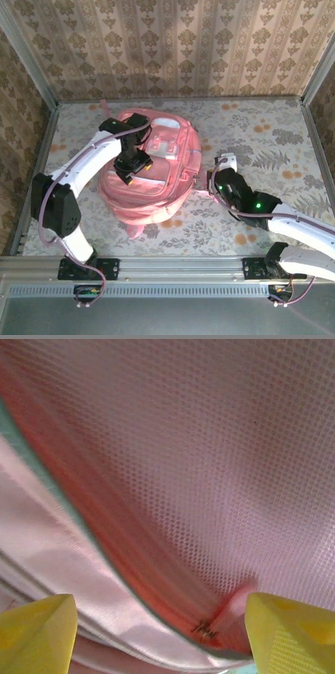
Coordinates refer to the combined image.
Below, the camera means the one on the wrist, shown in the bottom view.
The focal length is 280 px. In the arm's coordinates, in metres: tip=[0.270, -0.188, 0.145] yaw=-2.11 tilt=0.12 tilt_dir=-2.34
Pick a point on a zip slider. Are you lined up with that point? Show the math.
Zip slider: pixel (204, 632)
Where the gripper would land: (152, 558)
Gap right in the image ≈ 0.025 m
Gap up in the image ≈ -0.048 m
Image right, in the arm's axes = (cos(yaw), sin(yaw)) = (cos(-2.11), sin(-2.11)) = (-0.513, -0.858)
Image up, in the arm's axes = (-sin(yaw), cos(yaw)) = (0.858, -0.513)
Move = gap right · image right + gap up · image up = 0.025 · (-0.513, -0.858) + (-0.048) · (0.858, -0.513) = (-0.054, 0.003) m
New position = tip + move = (0.270, -0.188) + (-0.054, 0.003) = (0.216, -0.185) m
Distance to move = √((-0.054)² + 0.003²) = 0.054 m
Lined up (within 0.02 m)? 0.054 ≥ 0.02, so no
